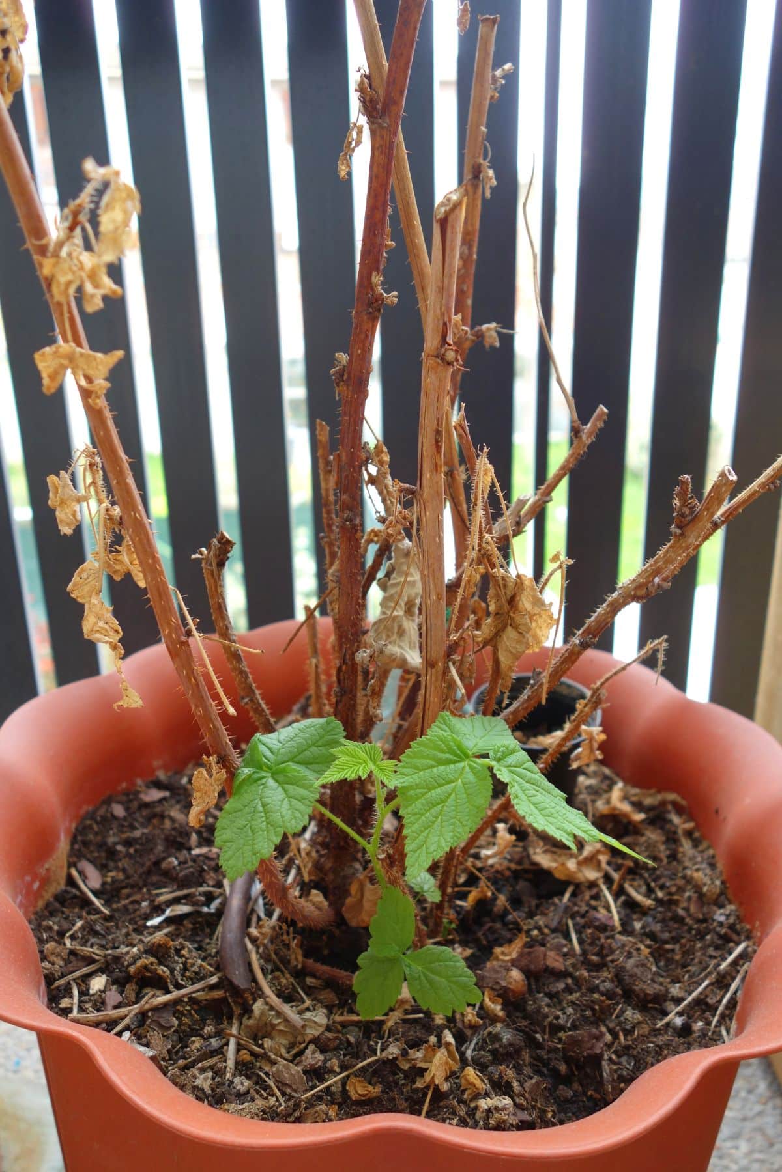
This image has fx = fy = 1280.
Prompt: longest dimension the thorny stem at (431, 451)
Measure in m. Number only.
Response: 0.212

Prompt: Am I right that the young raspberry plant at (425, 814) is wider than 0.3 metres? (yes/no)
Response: no

